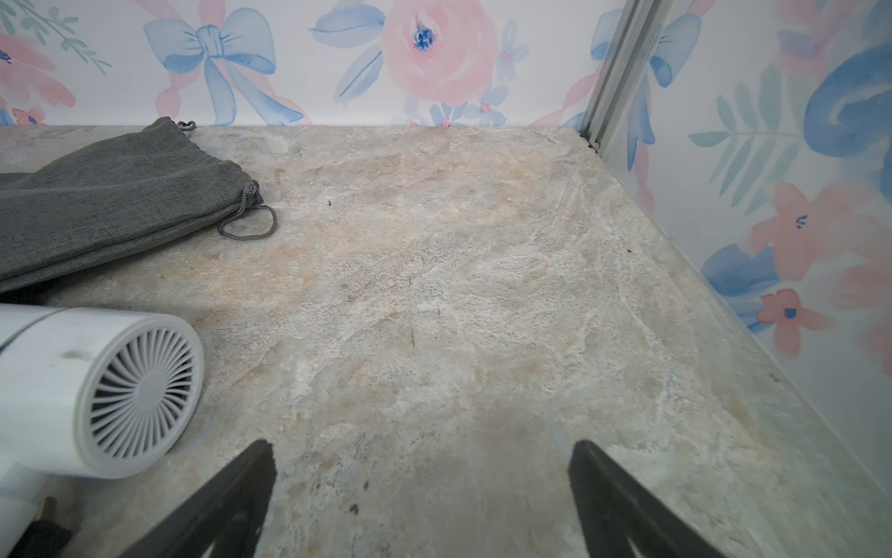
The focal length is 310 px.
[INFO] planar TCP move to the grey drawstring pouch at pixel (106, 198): Left by 27.2 cm, up by 2.7 cm.
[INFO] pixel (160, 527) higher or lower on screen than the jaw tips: Lower.
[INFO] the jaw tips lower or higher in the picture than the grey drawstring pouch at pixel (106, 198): Lower.
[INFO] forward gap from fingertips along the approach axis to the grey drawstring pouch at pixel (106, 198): 19.8 cm.
